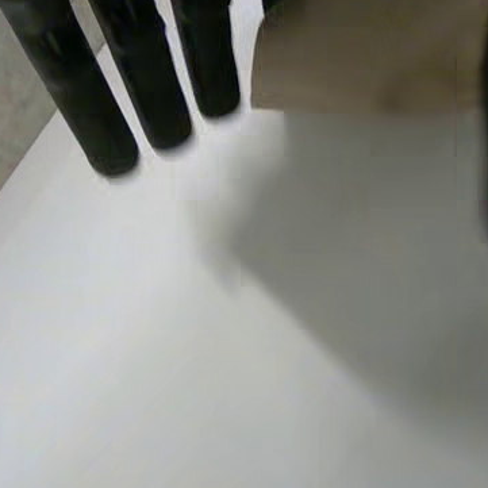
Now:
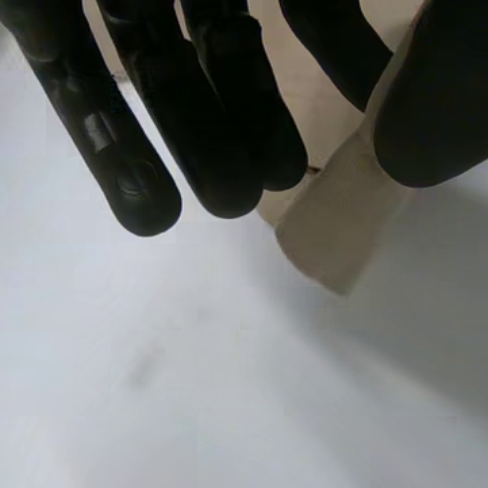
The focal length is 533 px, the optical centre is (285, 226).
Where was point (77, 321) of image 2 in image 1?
out of view
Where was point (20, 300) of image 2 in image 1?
[53, 401]
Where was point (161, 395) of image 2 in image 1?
out of view
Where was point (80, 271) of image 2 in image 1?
[160, 377]
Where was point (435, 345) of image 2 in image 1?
out of view
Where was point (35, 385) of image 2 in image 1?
out of view
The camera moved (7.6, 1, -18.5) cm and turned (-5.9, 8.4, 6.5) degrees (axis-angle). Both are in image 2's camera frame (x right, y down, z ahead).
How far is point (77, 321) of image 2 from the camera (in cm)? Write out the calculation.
Same point in image 1: out of view, so can't triangulate
Depth by eye ≈ 35.3 cm
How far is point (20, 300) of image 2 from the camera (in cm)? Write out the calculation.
Same point in image 1: (53, 401)
Lens distortion: small
Corrected for the turn = (53, 401) rotated by (5.9, -8.4, -6.5) degrees = (-18, 383)
Parallax in y = 383 − 300 = 83 px
Pixels from centre = 383 − 226 = 157 px
Depth = (focal length × move down − pixels from centre × move ahead) ÷ parallax = (533 × 1 − 157 × (-18.5)) ÷ 83 = (533 − (-2904.5)) ÷ 83 = 3437.5 ÷ 83 = 41.4 cm
